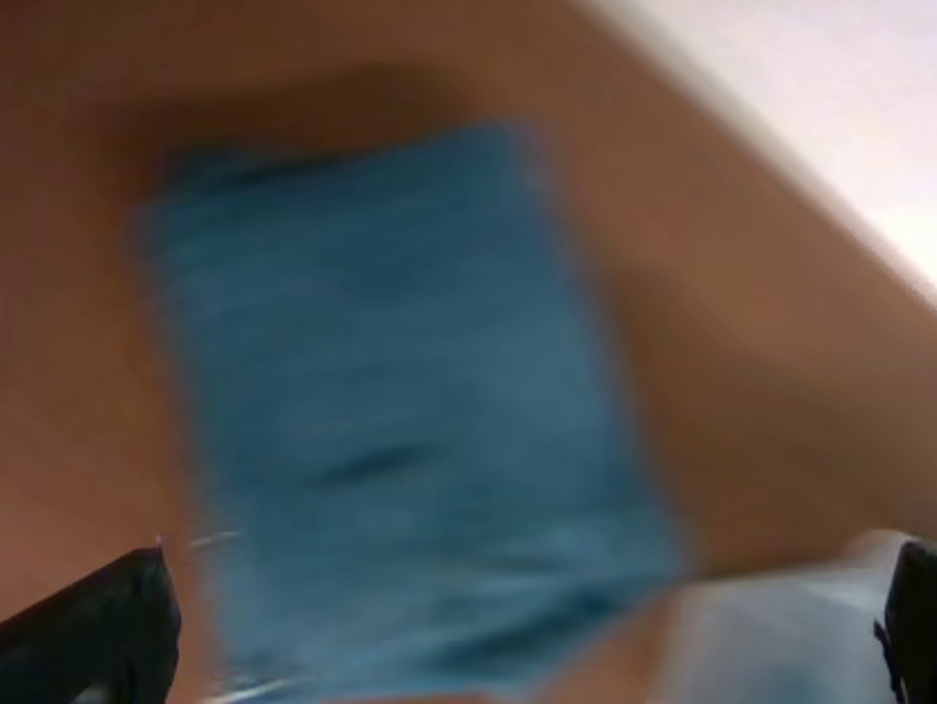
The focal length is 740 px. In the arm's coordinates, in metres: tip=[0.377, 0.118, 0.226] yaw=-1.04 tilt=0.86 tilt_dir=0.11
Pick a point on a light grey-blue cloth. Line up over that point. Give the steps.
Light grey-blue cloth: at (437, 526)
Spot straight below the gripper: (307, 569)
Offset right in the image ~ 0.049 m
Offset up in the image ~ 0.016 m
Image right, in the arm's axes = (cos(yaw), sin(yaw)) = (cos(-1.04), sin(-1.04)) = (0.506, -0.862)
Image up, in the arm's axes = (-sin(yaw), cos(yaw)) = (0.862, 0.506)
Move = offset right * image right + offset up * image up = 0.049 * (0.506, -0.862) + 0.016 * (0.862, 0.506) = (0.039, -0.034) m
New position = tip + move = (0.377, 0.118) + (0.039, -0.034) = (0.416, 0.084) m
Length of the move = sqrt(0.039**2 + (-0.034)**2) = 0.052 m
Lined up already (within 0.02 m)? 0.052 >= 0.02, so no
